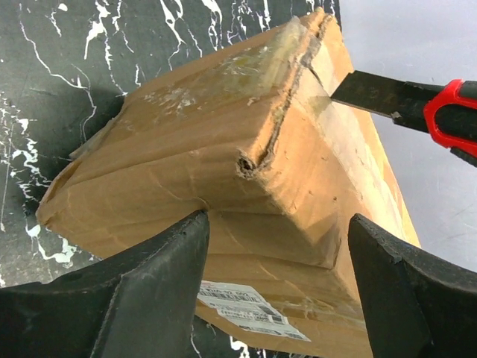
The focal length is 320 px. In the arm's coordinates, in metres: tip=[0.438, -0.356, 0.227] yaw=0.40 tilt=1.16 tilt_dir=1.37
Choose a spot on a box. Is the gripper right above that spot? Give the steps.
Box: pixel (229, 141)
Going straight down, the gripper lands at: (277, 220)
Error right in the picture ≈ -0.029 m
Error up in the picture ≈ 0.034 m
Picture right, in the arm's axes = (cos(yaw), sin(yaw)) = (cos(0.40), sin(0.40)) = (0.921, 0.389)
Picture up, in the arm's axes = (-sin(yaw), cos(yaw)) = (-0.389, 0.921)
Move = error right × picture right + error up × picture up = -0.029 × (0.921, 0.389) + 0.034 × (-0.389, 0.921) = (-0.040, 0.020) m
Target = tip + move = (0.438, -0.356) + (-0.040, 0.020) = (0.398, -0.336) m
Distance to move = √((-0.040)² + 0.020²) = 0.045 m
Lined up (within 0.02 m)? 0.045 ≥ 0.02, so no
